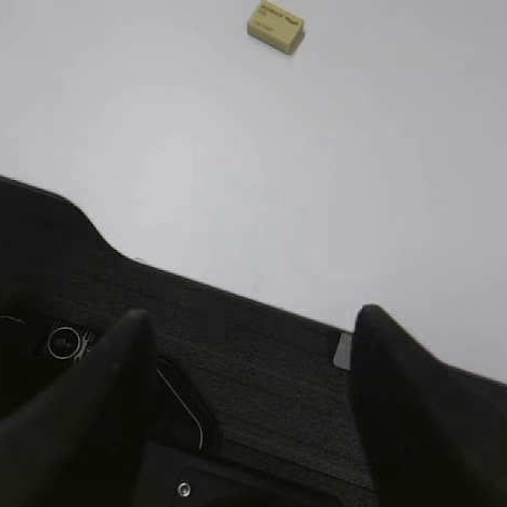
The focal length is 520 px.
What distance is the eraser from the robot's fingertips? Answer in a sentence.
The distance separating the eraser from the fingertips is 27.1 cm.

